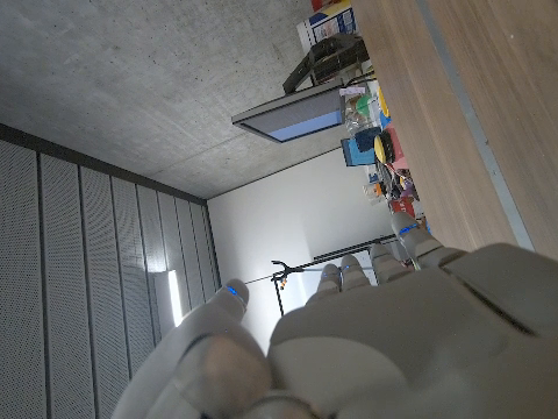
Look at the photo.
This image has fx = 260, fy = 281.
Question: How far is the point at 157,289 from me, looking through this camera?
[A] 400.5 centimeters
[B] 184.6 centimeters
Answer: [B]

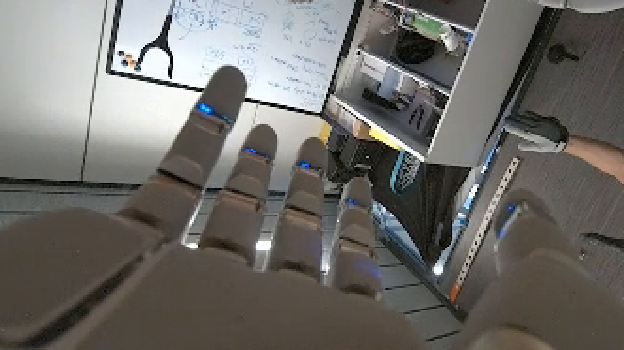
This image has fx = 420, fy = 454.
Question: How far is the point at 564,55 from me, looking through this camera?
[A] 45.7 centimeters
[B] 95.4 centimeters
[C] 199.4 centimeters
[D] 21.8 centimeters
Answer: [C]

